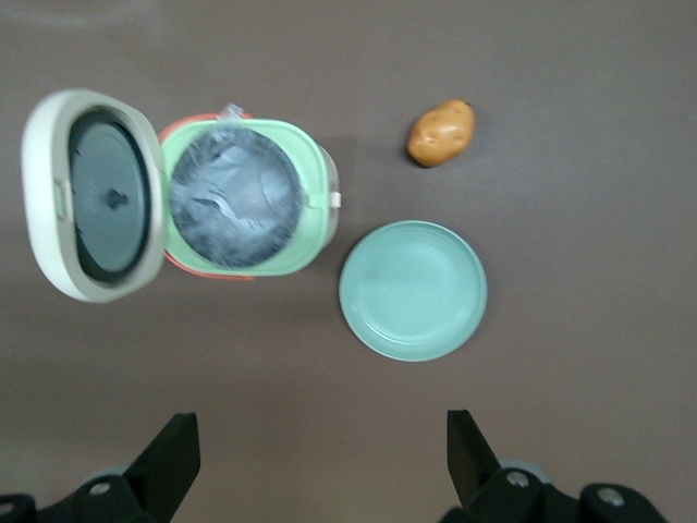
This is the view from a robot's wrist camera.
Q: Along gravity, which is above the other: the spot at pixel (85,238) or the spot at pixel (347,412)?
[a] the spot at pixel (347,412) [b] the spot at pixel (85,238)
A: b
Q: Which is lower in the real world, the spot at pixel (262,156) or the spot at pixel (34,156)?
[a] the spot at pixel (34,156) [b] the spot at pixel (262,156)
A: b
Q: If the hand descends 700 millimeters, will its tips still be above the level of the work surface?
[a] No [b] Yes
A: a
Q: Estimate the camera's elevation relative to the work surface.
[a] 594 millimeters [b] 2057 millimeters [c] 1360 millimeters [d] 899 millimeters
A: a
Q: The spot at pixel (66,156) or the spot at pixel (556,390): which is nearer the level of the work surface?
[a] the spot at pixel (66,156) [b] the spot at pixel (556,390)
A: b
